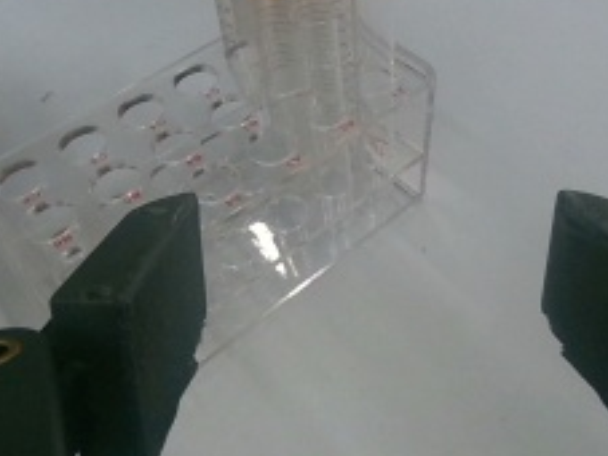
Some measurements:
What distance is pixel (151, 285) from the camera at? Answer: 8 centimetres.
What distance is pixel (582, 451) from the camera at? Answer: 19 centimetres.
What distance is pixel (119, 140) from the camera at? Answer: 21 centimetres.
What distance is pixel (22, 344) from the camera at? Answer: 7 centimetres.
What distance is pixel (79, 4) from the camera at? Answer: 40 centimetres.
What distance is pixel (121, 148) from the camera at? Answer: 21 centimetres.
